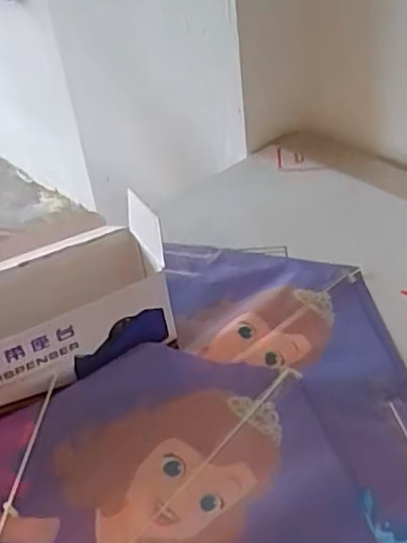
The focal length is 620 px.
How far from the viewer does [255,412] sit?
1.681 feet

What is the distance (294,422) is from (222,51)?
1161 millimetres

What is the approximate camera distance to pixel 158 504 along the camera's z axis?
18.33 inches

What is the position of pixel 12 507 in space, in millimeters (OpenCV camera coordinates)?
(-134, 167, 458)

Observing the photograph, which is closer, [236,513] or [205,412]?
[236,513]

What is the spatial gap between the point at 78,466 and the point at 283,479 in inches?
6.12

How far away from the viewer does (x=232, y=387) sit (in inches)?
20.85

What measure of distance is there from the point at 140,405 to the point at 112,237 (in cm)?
14.8

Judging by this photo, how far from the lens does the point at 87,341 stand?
514 mm

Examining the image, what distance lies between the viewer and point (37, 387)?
0.52 m

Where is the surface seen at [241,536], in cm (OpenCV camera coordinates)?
(2.7, 18.5, 43.6)

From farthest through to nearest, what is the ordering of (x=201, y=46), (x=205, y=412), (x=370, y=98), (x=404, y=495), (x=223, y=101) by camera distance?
(x=223, y=101)
(x=201, y=46)
(x=370, y=98)
(x=205, y=412)
(x=404, y=495)

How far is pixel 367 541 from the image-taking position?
1.389 ft

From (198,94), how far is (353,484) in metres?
1.37

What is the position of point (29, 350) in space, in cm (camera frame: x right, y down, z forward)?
(-13.2, 6.0, 49.3)

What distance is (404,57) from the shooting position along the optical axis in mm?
1194

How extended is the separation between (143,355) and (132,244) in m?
0.10

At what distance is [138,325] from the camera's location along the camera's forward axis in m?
0.54

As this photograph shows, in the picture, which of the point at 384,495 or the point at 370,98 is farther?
the point at 370,98

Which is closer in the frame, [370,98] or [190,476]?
[190,476]

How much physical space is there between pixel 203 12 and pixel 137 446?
3.677 ft

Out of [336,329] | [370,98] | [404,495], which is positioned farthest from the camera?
[370,98]

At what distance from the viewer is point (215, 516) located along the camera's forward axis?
44.8 centimetres
